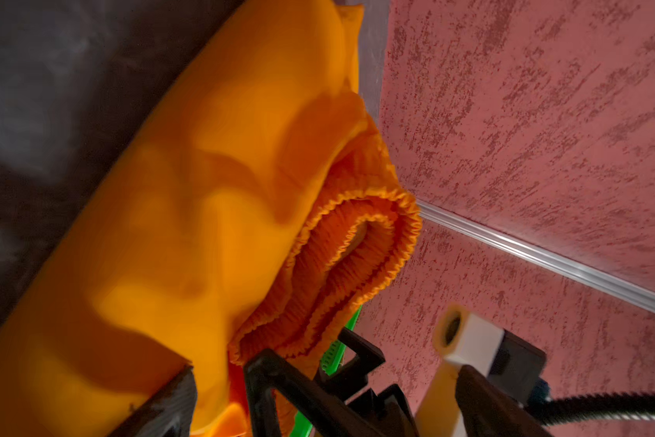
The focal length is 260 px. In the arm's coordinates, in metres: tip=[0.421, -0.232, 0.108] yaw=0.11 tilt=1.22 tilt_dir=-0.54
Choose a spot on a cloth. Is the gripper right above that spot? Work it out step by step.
Cloth: at (169, 284)
Spot straight below the gripper: (221, 326)
Error right in the picture: about 0.004 m
Error up in the picture: about 0.025 m
Picture right, in the arm's axes = (cos(yaw), sin(yaw)) = (cos(0.11), sin(0.11)) = (0.994, 0.110)
Picture up, in the arm's axes = (-sin(yaw), cos(yaw)) = (-0.110, 0.994)
Move = error right * picture right + error up * picture up = 0.004 * (0.994, 0.110) + 0.025 * (-0.110, 0.994) = (0.001, 0.025) m
Target = tip + move = (0.421, -0.232) + (0.001, 0.025) = (0.422, -0.207) m
Length of the move = sqrt(0.001^2 + 0.025^2) = 0.025 m
Lined up (within 0.02 m)? 0.025 >= 0.02, so no
